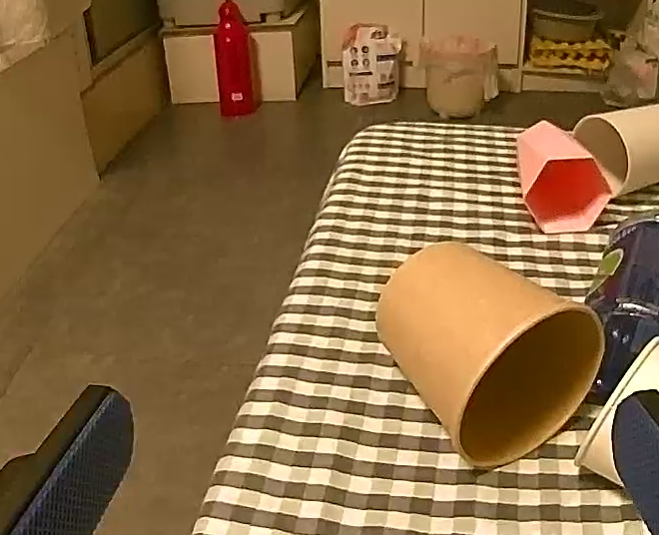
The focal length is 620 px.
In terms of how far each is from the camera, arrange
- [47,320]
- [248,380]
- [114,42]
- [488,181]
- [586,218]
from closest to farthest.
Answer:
[586,218]
[488,181]
[248,380]
[47,320]
[114,42]

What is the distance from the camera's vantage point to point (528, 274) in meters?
0.406

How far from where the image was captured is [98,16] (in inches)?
64.90

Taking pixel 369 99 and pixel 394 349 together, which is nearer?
pixel 394 349

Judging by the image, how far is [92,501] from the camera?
0.094 metres

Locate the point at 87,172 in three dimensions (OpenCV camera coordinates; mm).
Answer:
(-678, -256, 1609)

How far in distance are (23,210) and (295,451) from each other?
1.263 m

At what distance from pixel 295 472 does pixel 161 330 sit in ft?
3.032

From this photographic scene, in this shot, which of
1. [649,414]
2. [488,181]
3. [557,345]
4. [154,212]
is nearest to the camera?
[649,414]

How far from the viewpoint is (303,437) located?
0.306 m

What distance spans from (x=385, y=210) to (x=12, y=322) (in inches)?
39.87

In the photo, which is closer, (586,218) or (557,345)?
(557,345)

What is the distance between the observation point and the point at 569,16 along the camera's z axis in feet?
6.446

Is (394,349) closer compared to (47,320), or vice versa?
(394,349)

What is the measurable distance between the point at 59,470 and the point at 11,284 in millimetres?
1383

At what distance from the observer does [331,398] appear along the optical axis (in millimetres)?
327

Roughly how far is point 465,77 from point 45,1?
1.229 meters

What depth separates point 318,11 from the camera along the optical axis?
213.3 centimetres

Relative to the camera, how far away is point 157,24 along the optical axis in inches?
79.89

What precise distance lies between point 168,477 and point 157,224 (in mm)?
754

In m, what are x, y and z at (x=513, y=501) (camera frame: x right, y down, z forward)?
(0.084, 0.111, 0.264)

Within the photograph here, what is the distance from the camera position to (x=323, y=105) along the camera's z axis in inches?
80.71

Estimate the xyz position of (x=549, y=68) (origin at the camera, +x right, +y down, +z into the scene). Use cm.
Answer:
(78.0, -70.4, 200.5)
